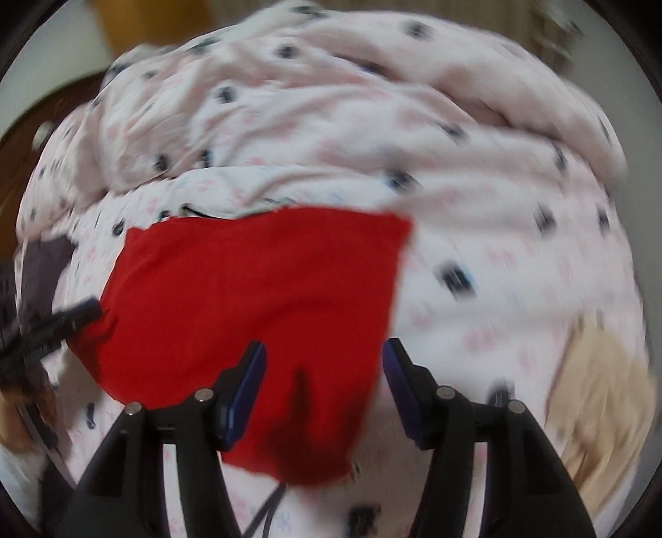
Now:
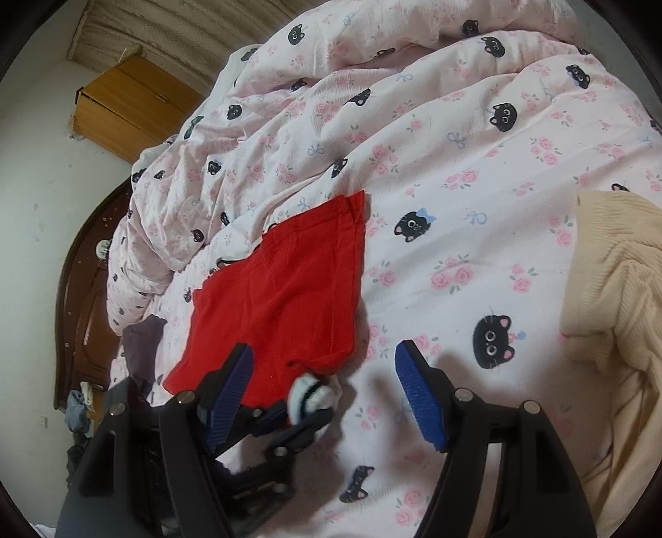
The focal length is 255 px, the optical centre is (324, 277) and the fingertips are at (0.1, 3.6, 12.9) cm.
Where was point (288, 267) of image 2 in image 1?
[304, 262]
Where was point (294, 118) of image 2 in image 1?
[369, 103]
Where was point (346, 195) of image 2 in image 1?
[399, 217]
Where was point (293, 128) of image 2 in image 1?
[366, 113]
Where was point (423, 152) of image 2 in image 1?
[480, 215]
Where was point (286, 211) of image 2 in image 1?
[313, 193]
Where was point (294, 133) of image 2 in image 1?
[365, 118]
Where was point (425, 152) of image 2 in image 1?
[482, 216]
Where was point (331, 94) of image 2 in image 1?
[419, 106]
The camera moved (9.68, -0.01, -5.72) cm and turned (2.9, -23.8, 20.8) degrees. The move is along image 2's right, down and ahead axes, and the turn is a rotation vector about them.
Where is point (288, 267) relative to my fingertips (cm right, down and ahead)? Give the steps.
In image 1: (304, 262)
Lens distortion: small
Corrected for the turn = (304, 262) rotated by (-2.9, 23.8, -20.8) degrees = (409, 263)
Parallax in x = 409 - 288 = 121 px
Pixels from centre = 409 - 324 = 85 px
Depth = (focal length * move right - pixels from centre * move ahead) / parallax = (255 * 9.68 - 85 * (-5.72)) / 121 = (2468.4 - (-486.2)) / 121 = 2954.6 / 121 = 24.4 cm
Right of the camera = (x - centre x) * depth / focal length = (288 - 324) * 24.4 / 255 = -3.4 cm
Down from the camera = (y - centre y) * depth / focal length = (267 - 277) * 24.4 / 255 = -1.0 cm
Offset = (right, down, depth) - fingertips = (-3.4, -1.0, 24.4) - (0.1, 3.6, 12.9) = (-3.5, -4.6, 11.5) cm
Between the fingers? no
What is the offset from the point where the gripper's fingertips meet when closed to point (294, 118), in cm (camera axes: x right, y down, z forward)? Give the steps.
In image 1: (369, 103)
Lens distortion: large, but it mostly cancels out here
Corrected for the turn = (369, 103) rotated by (-2.9, 23.8, -20.8) degrees = (413, 78)
Parallax in x = 413 - 294 = 119 px
Pixels from centre = 413 - 324 = 89 px
Depth = (focal length * move right - pixels from centre * move ahead) / parallax = (255 * 9.68 - 89 * (-5.72)) / 119 = (2468.4 - (-509.08)) / 119 = 2977.48 / 119 = 25.0 cm
Right of the camera: about -3.5 cm
Down from the camera: about -18.3 cm
Offset = (right, down, depth) - fingertips = (-3.5, -18.3, 25.0) - (0.1, 3.6, 12.9) = (-3.6, -21.9, 12.1) cm
Between the fingers? no
